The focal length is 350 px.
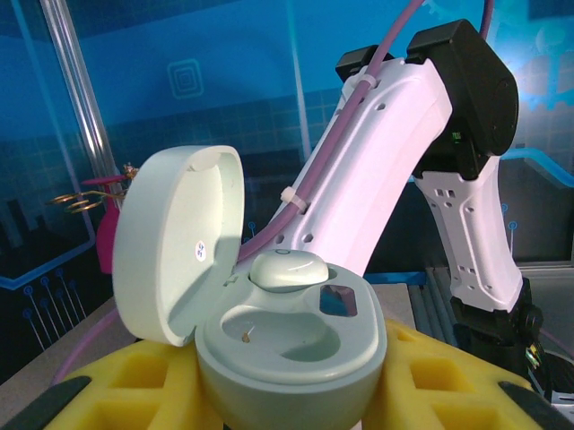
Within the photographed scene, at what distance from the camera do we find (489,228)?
325 millimetres

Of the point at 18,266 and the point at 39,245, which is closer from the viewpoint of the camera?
the point at 18,266

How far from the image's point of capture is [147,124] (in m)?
0.810

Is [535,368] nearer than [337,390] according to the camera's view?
No

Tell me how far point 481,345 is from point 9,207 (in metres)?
0.812

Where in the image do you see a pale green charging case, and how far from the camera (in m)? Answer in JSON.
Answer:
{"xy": [291, 345], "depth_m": 0.076}

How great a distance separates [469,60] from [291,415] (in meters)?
0.234

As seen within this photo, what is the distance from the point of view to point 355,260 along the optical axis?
200mm

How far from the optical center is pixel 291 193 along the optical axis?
0.205 meters

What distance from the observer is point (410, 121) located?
0.705 ft

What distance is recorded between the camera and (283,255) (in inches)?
3.80

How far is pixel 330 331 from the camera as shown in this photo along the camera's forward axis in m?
0.076

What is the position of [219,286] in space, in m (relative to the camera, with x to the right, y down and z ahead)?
(-0.020, 0.021, 0.101)

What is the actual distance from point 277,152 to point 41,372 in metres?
0.608

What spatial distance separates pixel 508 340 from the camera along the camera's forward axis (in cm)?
40.3

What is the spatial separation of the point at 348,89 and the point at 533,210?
624 millimetres

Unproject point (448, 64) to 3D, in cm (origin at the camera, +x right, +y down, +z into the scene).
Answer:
(10.0, -9.3, 21.3)

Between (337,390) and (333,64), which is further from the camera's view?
(333,64)
